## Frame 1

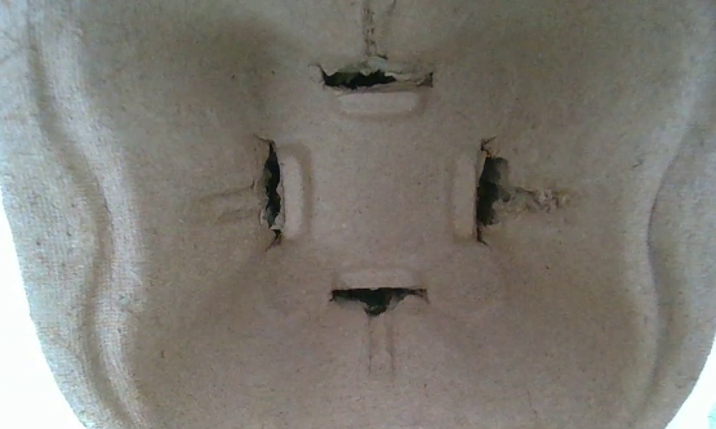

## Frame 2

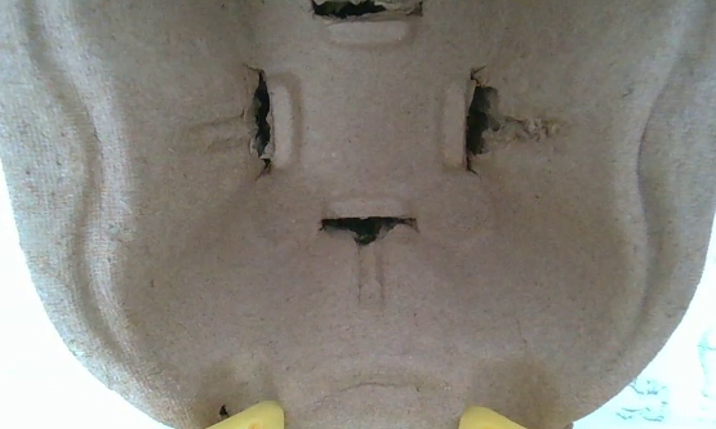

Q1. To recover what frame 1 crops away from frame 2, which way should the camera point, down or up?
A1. down

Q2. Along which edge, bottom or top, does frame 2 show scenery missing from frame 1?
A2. bottom

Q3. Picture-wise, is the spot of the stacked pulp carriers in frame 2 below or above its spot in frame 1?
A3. above

